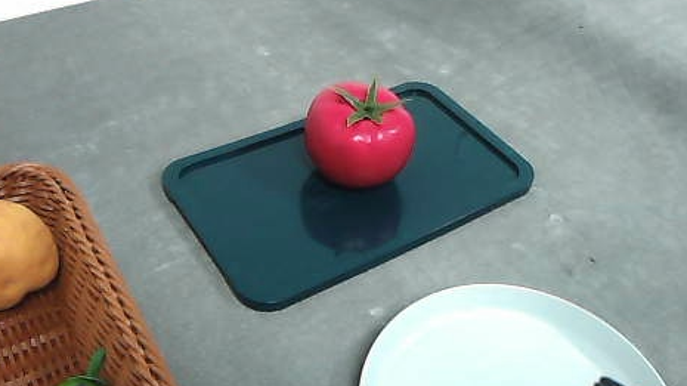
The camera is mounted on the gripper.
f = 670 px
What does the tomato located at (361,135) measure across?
About 0.083 m.
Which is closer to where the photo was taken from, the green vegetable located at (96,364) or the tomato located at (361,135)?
The green vegetable.
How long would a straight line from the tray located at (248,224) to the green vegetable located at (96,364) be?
About 0.163 m.
